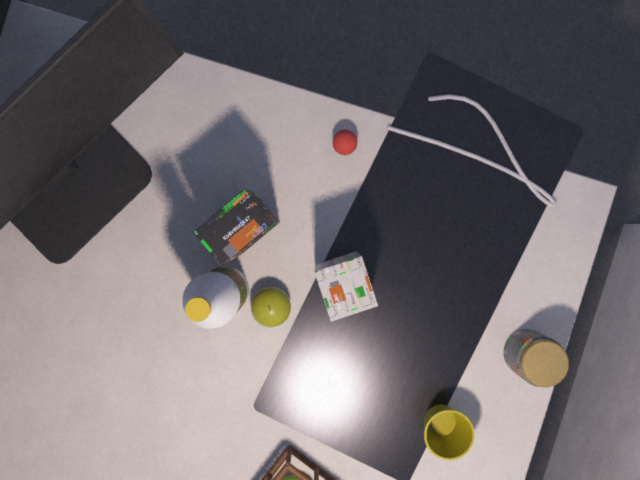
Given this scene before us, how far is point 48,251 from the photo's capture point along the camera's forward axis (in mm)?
1315

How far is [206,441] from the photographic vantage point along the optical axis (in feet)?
4.371

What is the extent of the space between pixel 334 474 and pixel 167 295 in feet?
1.283

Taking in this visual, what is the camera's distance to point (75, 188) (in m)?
1.313

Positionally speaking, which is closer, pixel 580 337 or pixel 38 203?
pixel 38 203

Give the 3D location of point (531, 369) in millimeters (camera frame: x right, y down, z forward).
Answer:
(308, 189, 1214)

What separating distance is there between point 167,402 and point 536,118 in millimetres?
740

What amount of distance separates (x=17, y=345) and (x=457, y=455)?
0.710 meters

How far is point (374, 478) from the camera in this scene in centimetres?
133.4

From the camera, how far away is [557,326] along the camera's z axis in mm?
1328

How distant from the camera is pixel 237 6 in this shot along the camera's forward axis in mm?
1929

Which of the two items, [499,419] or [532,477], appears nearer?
[499,419]

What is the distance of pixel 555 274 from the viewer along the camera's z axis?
132.6 cm

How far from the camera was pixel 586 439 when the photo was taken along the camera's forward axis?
177.1cm

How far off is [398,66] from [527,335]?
87.3cm

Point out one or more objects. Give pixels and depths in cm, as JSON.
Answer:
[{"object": "bottle", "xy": [215, 297], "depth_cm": 109.1}]

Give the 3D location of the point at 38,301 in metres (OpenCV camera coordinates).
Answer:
(-0.448, 0.098, 1.327)
